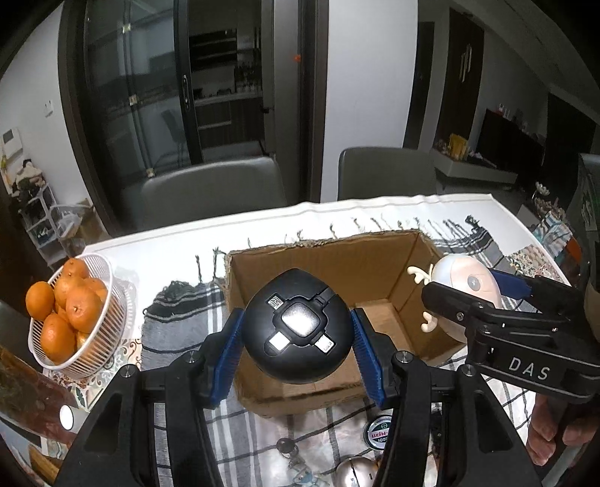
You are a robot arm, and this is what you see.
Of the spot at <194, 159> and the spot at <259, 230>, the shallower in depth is the spot at <259, 230>.
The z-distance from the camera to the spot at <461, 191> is 2.15 m.
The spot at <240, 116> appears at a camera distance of 2.59 m.
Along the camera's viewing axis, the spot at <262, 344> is 0.09 m out.
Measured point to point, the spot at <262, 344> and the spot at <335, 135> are 1.38 m apart.
